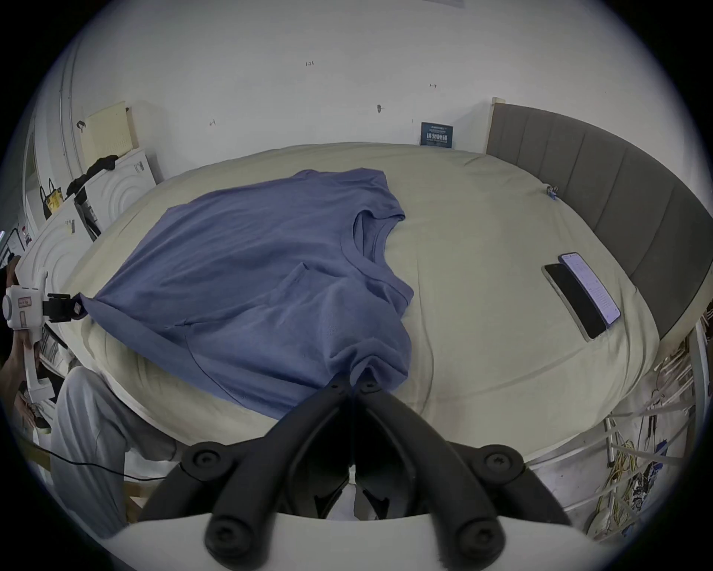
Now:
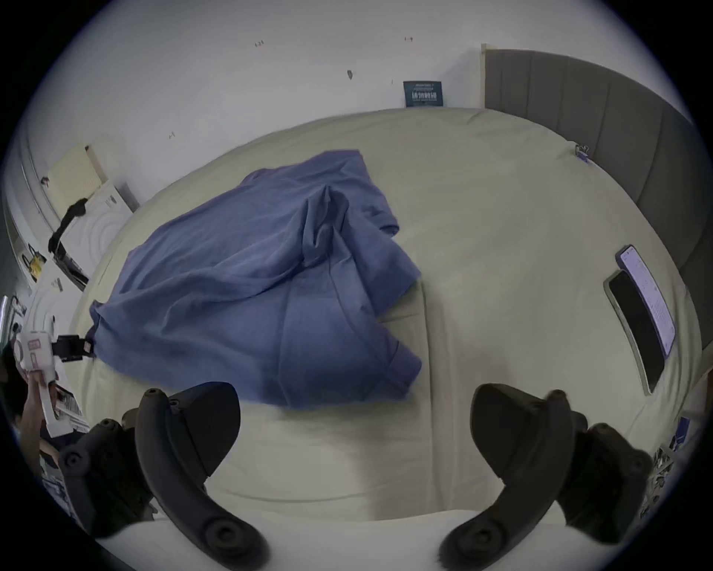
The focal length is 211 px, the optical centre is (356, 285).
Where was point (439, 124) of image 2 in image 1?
[442, 163]
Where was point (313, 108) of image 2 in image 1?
[343, 131]
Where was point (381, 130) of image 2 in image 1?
[398, 161]
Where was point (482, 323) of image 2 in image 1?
[448, 263]
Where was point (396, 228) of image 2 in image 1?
[403, 216]
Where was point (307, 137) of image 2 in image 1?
[340, 155]
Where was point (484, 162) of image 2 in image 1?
[467, 191]
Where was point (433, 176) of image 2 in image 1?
[430, 195]
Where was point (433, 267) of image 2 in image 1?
[422, 237]
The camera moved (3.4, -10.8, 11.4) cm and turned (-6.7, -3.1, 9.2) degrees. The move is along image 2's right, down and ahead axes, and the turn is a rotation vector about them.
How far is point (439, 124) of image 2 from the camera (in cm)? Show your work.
In image 1: (442, 163)
Lens distortion: too large to triangulate
Depth by eye ≈ 38.8 cm
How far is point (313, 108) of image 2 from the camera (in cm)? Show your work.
In image 1: (343, 131)
Lens distortion: too large to triangulate
Depth by eye ≈ 71.0 cm
